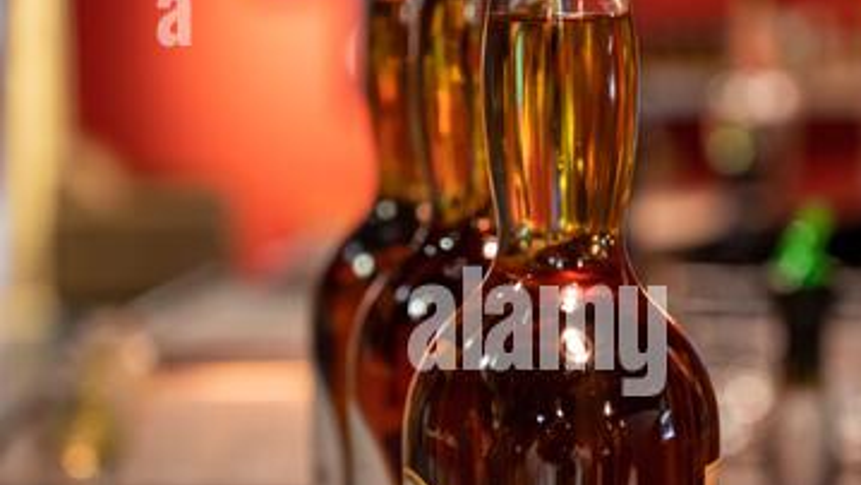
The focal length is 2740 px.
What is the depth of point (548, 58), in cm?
69.5
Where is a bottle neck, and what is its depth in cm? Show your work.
Position in the image: (562, 138)
Edges: (562, 15), (562, 270)
Size in the image = 270 - 15 = 255 px
Real size ≈ 6.5 cm
Depth = focal length * real size / size in the image = 2740 * 6.5 / 255 = 69.8 cm
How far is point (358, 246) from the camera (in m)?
0.886
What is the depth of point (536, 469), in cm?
68.2
